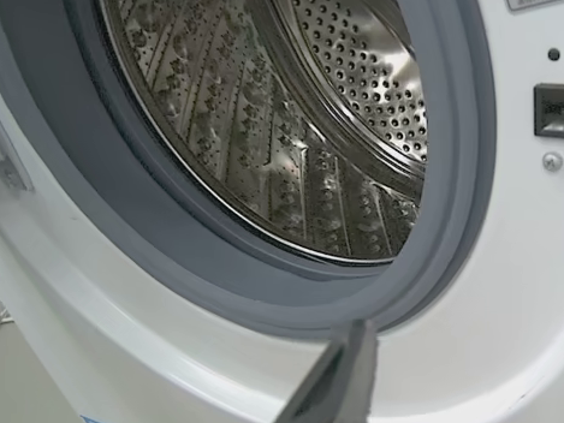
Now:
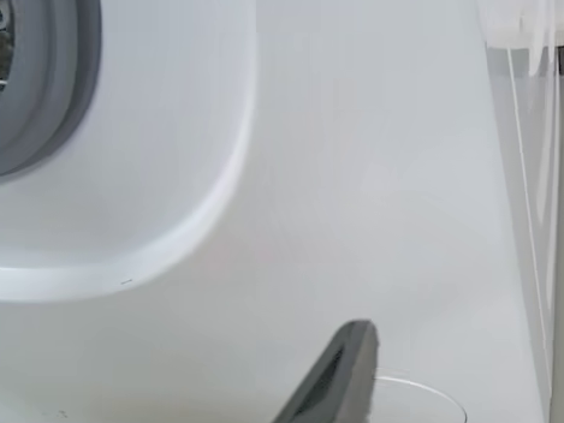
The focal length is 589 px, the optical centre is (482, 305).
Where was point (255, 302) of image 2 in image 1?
out of view
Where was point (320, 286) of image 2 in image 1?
out of view
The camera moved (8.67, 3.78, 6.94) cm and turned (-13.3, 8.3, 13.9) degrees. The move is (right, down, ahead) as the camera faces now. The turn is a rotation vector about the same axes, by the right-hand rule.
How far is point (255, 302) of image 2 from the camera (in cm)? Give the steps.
Same point in image 1: out of view, so can't triangulate
Depth ≈ 34.8 cm
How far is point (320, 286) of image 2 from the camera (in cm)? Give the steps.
Same point in image 1: out of view, so can't triangulate
Depth ≈ 33.0 cm
